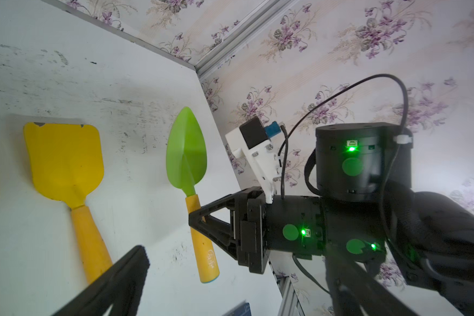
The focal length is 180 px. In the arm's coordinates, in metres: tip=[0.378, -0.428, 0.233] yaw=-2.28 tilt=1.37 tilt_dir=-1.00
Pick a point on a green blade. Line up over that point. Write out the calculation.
Green blade: at (186, 156)
Spot straight below the gripper: (66, 293)
Gap right in the picture ≈ 0.019 m
Gap up in the picture ≈ 0.130 m
Picture right, in the arm's axes = (cos(yaw), sin(yaw)) = (cos(-2.28), sin(-2.28)) = (-0.651, -0.759)
Picture up, in the arm's axes = (-sin(yaw), cos(yaw)) = (0.759, -0.651)
Move = gap right × picture right + gap up × picture up = 0.019 × (-0.651, -0.759) + 0.130 × (0.759, -0.651) = (0.086, -0.099) m
Target = tip + move = (0.378, -0.428) + (0.086, -0.099) = (0.464, -0.527) m
Length of the move = √(0.086² + (-0.099)²) = 0.131 m
Lined up already (within 0.02 m)? 0.131 ≥ 0.02, so no
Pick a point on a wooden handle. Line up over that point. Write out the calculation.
Wooden handle: at (95, 259)
Spot straight below the gripper: (66, 293)
Gap right in the picture ≈ 0.004 m
Gap up in the picture ≈ 0.029 m
Picture right, in the arm's axes = (cos(yaw), sin(yaw)) = (cos(-2.28), sin(-2.28)) = (-0.651, -0.759)
Picture up, in the arm's axes = (-sin(yaw), cos(yaw)) = (0.759, -0.651)
Move = gap right × picture right + gap up × picture up = 0.004 × (-0.651, -0.759) + 0.029 × (0.759, -0.651) = (0.019, -0.022) m
Target = tip + move = (0.378, -0.428) + (0.019, -0.022) = (0.397, -0.450) m
Length of the move = √(0.019² + (-0.022)²) = 0.029 m
Lined up already (within 0.02 m)? 0.029 ≥ 0.02, so no
